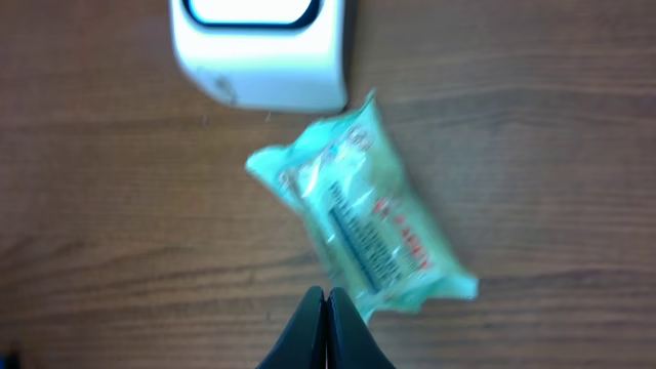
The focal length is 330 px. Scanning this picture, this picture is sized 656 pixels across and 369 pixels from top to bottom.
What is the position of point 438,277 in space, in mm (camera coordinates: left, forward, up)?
(-58, 171, -49)

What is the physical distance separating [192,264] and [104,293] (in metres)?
0.079

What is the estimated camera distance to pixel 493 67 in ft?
0.655

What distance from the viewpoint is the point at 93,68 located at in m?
0.262

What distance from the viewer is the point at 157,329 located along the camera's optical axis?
239mm

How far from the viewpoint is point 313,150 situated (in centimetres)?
18.9

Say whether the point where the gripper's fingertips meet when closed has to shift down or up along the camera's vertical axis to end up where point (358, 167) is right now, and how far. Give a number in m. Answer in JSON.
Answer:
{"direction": "up", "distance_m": 0.043}

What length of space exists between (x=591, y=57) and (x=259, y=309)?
0.834 feet

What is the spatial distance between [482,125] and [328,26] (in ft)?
0.360

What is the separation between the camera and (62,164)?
0.864ft

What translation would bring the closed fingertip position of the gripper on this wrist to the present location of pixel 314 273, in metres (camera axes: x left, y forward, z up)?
(0.007, 0.122, -0.024)

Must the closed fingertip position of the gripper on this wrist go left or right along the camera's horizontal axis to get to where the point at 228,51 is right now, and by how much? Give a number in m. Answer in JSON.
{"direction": "left", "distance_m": 0.049}

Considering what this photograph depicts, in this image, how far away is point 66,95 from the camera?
0.874 feet

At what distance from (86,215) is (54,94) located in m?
0.105

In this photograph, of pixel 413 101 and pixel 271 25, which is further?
pixel 413 101

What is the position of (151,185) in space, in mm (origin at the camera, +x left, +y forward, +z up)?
(129, 245, -2)

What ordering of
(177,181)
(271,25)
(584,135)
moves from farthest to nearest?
1. (177,181)
2. (584,135)
3. (271,25)

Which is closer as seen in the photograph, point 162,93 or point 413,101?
point 413,101

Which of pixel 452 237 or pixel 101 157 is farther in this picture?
pixel 101 157

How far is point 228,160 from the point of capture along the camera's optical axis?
0.233m

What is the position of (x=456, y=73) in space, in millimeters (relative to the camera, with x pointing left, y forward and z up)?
(-81, 204, 68)

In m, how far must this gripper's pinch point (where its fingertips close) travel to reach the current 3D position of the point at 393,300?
0.092

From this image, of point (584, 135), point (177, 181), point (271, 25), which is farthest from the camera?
point (177, 181)

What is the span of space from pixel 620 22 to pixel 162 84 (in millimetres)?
296

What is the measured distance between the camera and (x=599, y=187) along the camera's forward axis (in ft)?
0.608

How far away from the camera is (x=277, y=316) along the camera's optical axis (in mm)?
221

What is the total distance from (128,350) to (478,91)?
0.300 meters
